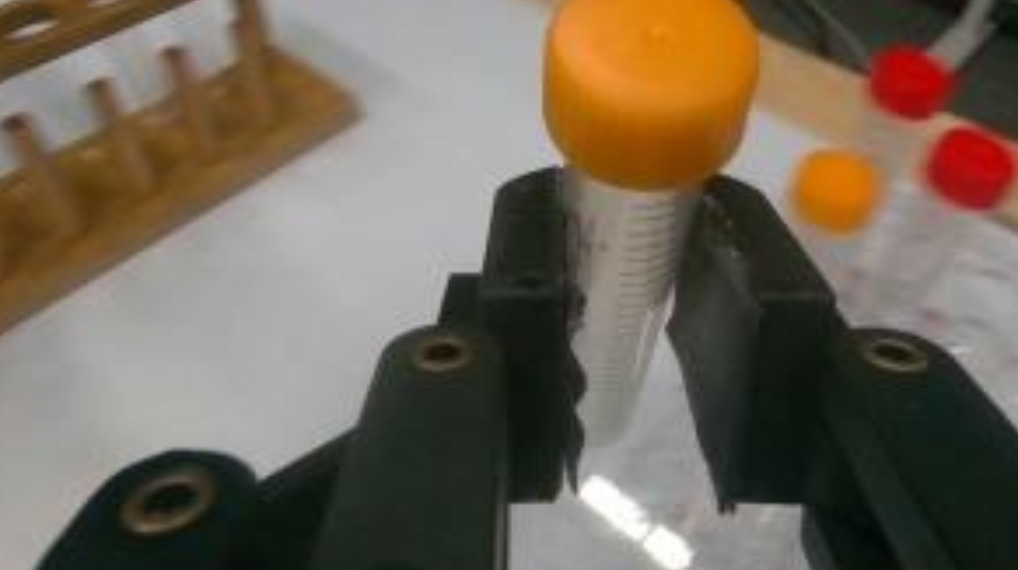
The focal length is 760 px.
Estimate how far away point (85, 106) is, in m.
0.386
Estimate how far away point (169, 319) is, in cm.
29.4
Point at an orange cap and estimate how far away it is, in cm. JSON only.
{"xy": [834, 187], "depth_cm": 18.5}
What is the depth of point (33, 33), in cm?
29.3
